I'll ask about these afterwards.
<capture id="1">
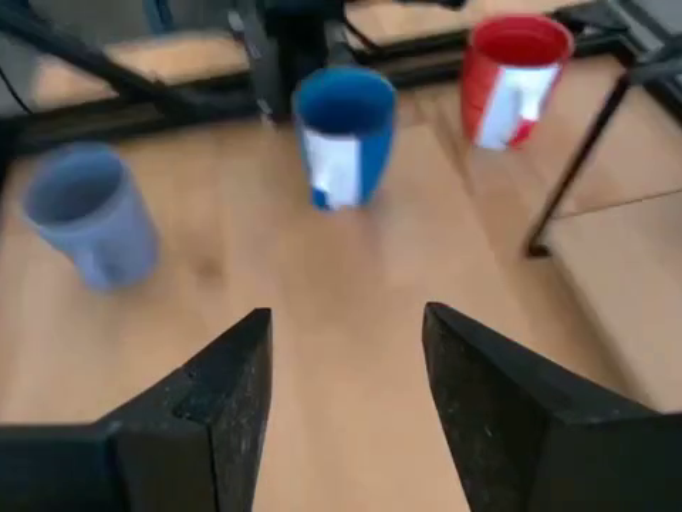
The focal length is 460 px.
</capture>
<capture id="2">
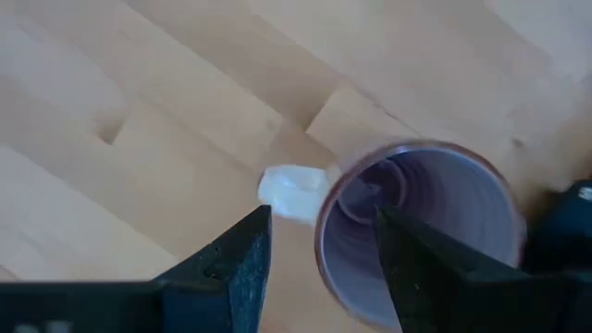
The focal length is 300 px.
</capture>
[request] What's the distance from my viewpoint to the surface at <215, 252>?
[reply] 6.9 cm.
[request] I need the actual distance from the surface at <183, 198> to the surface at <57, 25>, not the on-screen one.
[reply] 15.3 cm.
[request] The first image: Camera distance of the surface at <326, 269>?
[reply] 41.3 cm.
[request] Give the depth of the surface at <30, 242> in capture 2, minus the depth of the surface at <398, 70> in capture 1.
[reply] -29.4 cm.
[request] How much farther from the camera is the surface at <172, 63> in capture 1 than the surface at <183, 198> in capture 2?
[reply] 34.7 cm.
